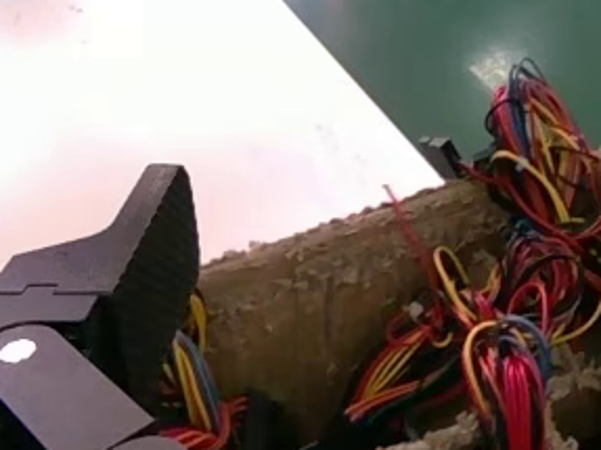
Taking the point at (480, 365) as the reference, how far behind it is the point at (421, 38) in depth? Tell me briefly.
I'd say 170.1 centimeters.
I want to know how far the point at (329, 105) is from the camera. Tell me briefly.
Roughly 86.1 centimeters.
Estimate the camera's range to the bundles at pixel (503, 375). Tell me briefly.
The bundles at pixel (503, 375) sits about 31.6 centimeters away.
